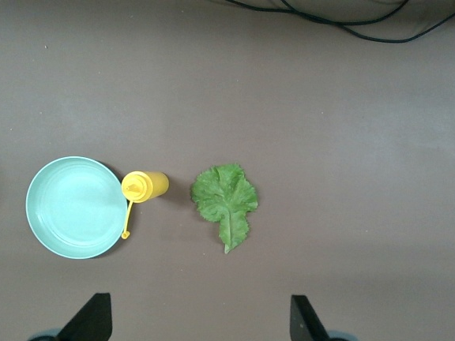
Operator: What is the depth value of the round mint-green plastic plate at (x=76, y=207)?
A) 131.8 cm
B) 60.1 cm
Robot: B)
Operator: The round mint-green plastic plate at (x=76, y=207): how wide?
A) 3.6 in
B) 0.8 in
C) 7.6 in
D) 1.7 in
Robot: C)
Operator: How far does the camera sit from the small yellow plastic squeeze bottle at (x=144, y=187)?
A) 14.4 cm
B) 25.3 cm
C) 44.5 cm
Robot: C)
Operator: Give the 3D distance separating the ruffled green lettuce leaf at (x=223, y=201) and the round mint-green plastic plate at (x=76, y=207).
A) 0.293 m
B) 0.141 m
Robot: A)
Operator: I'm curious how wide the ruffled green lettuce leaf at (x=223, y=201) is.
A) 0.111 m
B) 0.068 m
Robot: A)
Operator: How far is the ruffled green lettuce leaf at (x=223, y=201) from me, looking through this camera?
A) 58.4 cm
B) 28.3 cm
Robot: A)
